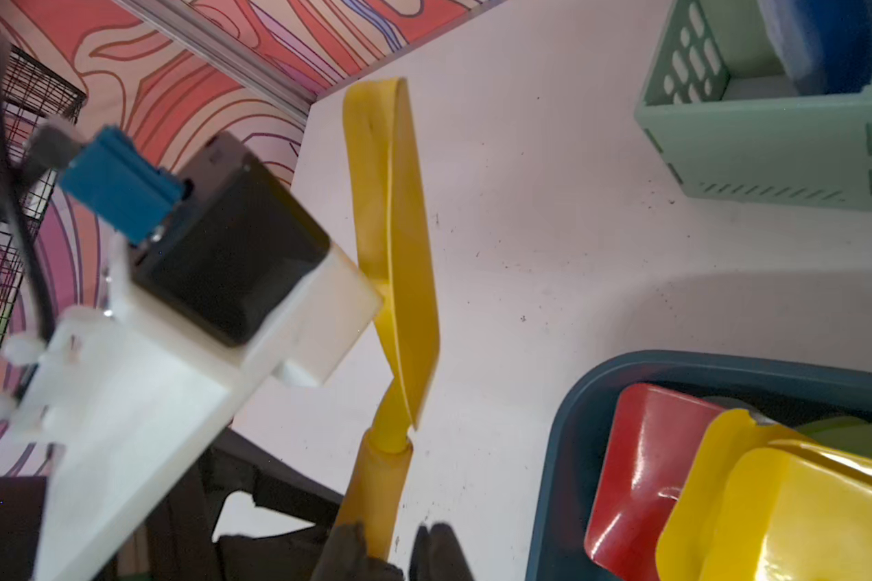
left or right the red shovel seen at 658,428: Right
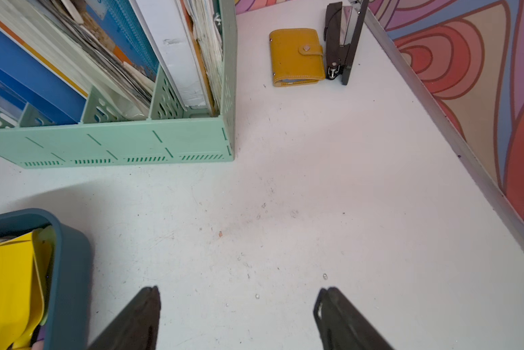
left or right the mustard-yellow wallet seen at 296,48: Right
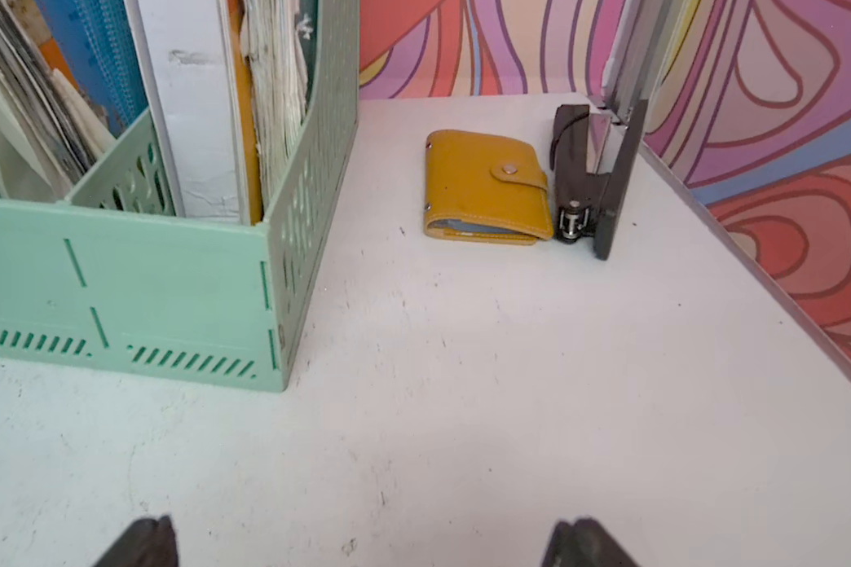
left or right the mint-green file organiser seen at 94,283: Left
